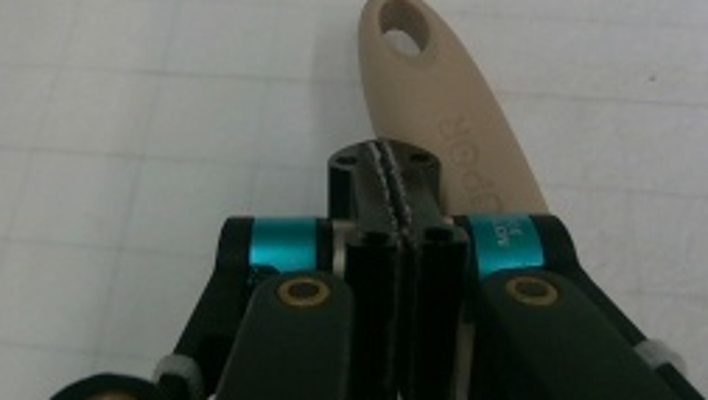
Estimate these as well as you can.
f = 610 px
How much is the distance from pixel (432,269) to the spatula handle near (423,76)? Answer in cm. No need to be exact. 5 centimeters
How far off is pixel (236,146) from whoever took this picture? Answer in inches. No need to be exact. 5 inches
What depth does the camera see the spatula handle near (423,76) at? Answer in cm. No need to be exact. 11 centimeters
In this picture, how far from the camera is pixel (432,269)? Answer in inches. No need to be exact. 3 inches
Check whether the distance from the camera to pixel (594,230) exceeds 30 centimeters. Nope
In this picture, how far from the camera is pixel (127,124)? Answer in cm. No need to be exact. 12 centimeters
